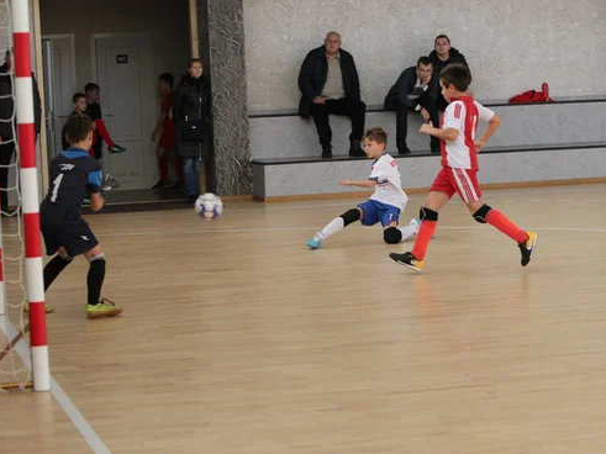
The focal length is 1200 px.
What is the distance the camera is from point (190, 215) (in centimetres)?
1324

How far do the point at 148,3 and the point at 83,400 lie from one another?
14131 mm

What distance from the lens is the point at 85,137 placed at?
6.52m

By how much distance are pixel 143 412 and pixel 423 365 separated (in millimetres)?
1283

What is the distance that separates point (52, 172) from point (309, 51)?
364 inches

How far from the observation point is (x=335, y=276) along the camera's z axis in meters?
7.96

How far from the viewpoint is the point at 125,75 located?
60.7 feet

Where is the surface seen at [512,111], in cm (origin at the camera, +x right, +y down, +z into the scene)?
(278, -153, 1589)

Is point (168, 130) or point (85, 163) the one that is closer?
point (85, 163)

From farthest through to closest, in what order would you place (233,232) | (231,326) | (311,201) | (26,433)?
(311,201), (233,232), (231,326), (26,433)

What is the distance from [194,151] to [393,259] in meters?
6.94

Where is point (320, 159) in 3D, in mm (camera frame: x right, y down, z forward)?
(210, -819, 14584)

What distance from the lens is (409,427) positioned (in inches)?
164

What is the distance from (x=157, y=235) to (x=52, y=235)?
15.4ft

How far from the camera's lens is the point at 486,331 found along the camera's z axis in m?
5.86

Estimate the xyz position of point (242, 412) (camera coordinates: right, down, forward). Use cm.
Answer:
(-23, 69, 448)

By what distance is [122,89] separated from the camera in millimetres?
18506

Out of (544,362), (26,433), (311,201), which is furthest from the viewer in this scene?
(311,201)

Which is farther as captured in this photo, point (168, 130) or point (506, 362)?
point (168, 130)

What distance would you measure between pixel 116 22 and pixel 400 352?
1372 centimetres

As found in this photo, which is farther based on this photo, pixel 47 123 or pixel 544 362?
pixel 47 123

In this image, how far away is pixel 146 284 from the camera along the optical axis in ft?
26.3

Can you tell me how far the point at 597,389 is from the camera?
461 centimetres
